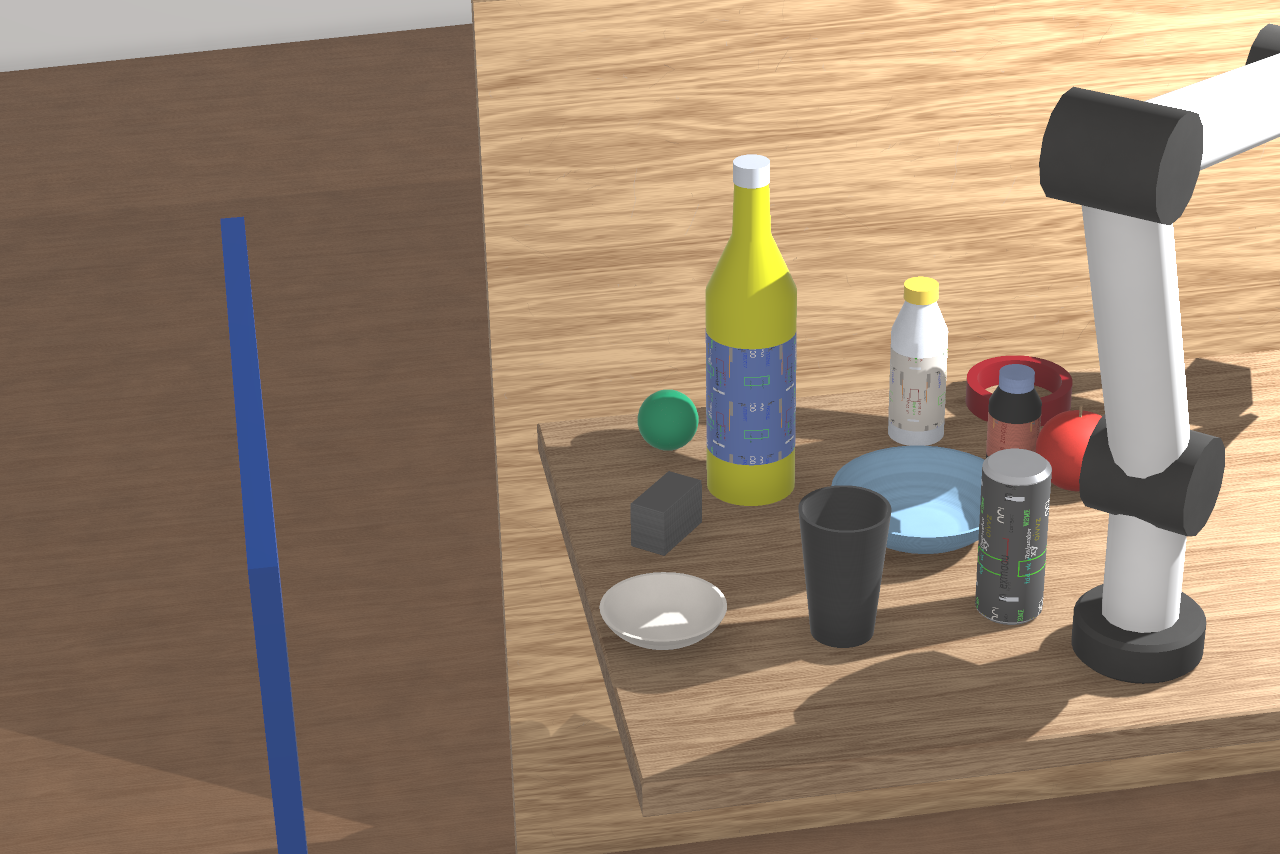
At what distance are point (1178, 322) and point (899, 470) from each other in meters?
0.445

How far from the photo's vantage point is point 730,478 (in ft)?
7.235

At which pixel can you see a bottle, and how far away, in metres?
(1014, 411), 2.211 metres

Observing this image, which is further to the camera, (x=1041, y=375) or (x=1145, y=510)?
(x=1041, y=375)

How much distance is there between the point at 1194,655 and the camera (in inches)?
77.67

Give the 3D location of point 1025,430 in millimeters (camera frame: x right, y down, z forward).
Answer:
(329, 3, 2219)

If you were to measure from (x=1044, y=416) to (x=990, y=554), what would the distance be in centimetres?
33.4

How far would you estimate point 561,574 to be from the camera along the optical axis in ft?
9.073

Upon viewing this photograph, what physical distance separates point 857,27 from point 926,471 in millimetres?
528

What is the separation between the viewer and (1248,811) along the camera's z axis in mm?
2999

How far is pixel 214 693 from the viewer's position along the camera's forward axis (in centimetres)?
324.8

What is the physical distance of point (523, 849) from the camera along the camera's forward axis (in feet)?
9.616

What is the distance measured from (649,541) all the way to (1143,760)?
1.093 m

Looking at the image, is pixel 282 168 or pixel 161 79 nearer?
pixel 282 168

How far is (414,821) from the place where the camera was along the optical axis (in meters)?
3.012

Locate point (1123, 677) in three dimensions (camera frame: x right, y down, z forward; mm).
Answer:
(366, 190, 1967)

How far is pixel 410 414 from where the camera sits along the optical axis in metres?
3.878

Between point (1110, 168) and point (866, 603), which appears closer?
point (1110, 168)
